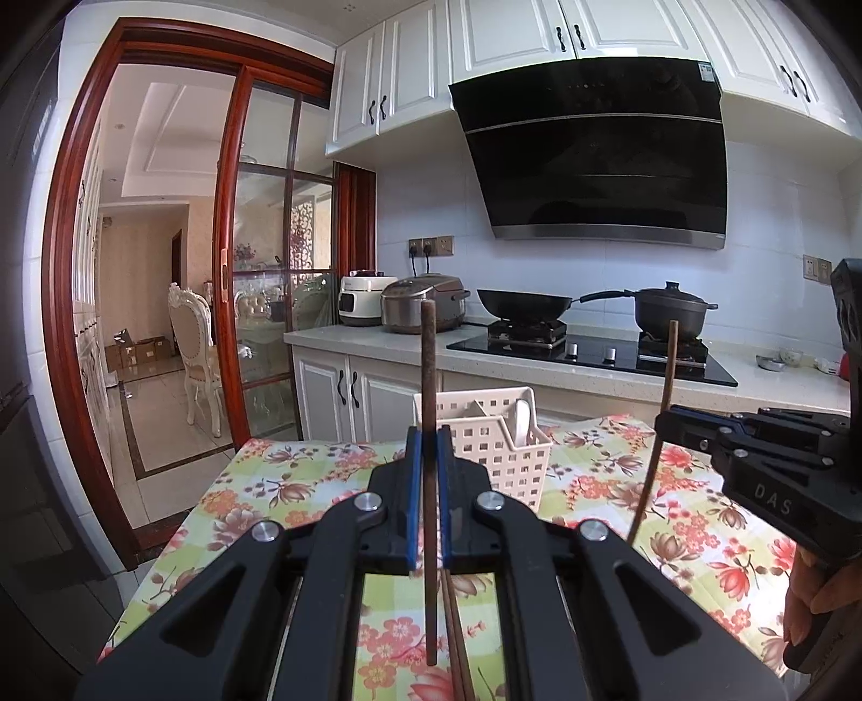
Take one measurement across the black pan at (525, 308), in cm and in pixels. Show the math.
Physical size: about 24.9 cm
Edges: (483, 305), (564, 311)
Size in the image = sqrt((564 - 483)^2 + (311 - 305)^2) = 81 px
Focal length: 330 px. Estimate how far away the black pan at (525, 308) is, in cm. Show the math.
Depth = focal length * physical size / size in the image = 330 * 24.9 / 81 = 101.4 cm
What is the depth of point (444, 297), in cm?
123.3
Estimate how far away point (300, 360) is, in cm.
131.4
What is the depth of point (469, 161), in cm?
132.8
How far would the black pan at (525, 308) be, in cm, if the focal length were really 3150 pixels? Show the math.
Depth = focal length * physical size / size in the image = 3150 * 24.9 / 81 = 968.3 cm
